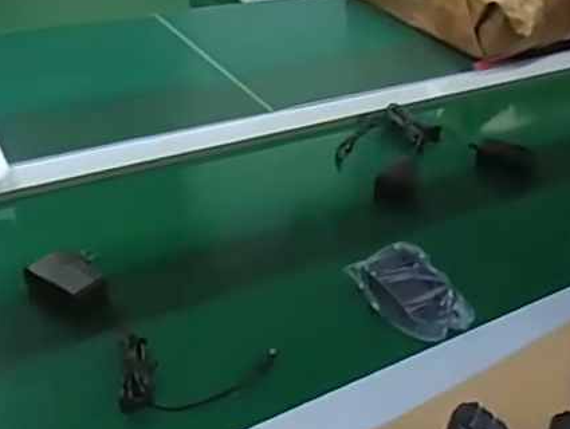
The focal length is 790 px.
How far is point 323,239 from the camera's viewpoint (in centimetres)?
81.3

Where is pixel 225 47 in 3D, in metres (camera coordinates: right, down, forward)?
(-0.124, -0.352, 1.659)

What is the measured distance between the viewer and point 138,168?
94.8 centimetres

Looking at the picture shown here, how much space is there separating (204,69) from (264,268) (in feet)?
1.571

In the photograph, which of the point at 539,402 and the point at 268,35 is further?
the point at 268,35

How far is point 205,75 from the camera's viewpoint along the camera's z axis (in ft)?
3.923

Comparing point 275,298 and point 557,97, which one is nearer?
point 275,298

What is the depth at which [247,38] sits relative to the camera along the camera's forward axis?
1633mm

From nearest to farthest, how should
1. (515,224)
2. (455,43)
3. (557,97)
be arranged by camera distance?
(455,43)
(557,97)
(515,224)

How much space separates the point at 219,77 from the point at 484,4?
43.2cm

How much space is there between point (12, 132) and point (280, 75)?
1.883ft

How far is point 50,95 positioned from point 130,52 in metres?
0.139

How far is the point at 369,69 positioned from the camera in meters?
1.460

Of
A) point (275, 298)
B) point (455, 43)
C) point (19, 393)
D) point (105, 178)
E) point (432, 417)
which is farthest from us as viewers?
point (455, 43)

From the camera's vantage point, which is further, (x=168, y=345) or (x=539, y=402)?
(x=168, y=345)

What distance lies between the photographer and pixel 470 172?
95.0 cm

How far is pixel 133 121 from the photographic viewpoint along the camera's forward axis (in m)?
1.238

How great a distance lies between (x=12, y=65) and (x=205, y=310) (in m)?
0.608

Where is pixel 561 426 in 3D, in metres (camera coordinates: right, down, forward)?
(0.207, 0.160, 0.587)

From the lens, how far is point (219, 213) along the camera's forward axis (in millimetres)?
887

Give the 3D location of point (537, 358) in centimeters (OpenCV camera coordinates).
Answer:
(22.4, 12.8, 69.4)

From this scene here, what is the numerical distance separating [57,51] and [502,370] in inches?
33.24

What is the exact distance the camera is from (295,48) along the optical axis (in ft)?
5.160
